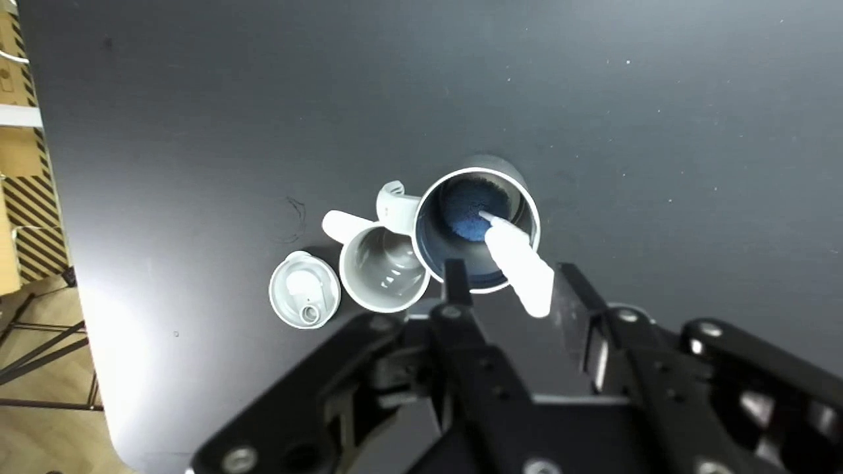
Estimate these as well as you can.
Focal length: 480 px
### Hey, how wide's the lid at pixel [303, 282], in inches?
The lid at pixel [303, 282]: about 3.4 inches.

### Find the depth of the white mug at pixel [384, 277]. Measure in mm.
Roughly 532 millimeters.

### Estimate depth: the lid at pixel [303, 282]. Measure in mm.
579 millimeters, roughly.

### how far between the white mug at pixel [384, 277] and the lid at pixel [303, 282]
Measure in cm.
Looks like 11.3 centimeters.

